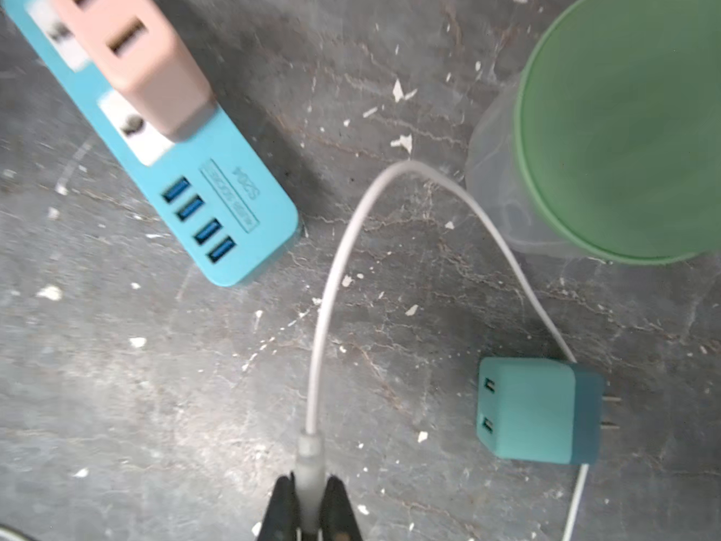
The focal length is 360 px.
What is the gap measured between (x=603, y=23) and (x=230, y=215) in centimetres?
13.4

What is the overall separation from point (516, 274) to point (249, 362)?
14.5cm

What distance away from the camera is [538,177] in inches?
5.20

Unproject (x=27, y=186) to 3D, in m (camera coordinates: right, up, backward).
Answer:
(-0.172, 0.041, -0.169)

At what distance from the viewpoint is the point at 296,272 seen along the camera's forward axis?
18.5 centimetres

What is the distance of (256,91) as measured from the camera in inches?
7.27

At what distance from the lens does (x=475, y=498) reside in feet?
0.64

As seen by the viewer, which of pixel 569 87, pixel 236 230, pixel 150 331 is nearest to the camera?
pixel 569 87

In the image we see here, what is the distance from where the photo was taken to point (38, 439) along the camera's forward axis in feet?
0.55

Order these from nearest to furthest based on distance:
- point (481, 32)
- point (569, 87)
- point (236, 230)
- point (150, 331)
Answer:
point (569, 87)
point (236, 230)
point (150, 331)
point (481, 32)

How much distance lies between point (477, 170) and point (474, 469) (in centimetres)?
14.2

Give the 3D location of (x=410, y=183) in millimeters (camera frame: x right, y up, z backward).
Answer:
(24, 41, -193)

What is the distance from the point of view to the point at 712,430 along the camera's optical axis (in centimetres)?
21.1

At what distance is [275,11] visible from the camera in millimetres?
186

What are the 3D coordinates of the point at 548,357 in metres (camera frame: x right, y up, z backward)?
(0.096, -0.043, -0.201)

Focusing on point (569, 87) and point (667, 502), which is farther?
point (667, 502)

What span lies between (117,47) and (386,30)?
131 millimetres

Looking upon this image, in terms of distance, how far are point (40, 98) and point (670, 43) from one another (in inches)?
9.79

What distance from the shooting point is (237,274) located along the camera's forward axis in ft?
0.50

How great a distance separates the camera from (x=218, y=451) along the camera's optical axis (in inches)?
7.03

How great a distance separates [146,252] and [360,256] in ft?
0.36

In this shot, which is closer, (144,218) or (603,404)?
(144,218)

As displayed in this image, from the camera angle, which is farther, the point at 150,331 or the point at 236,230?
the point at 150,331
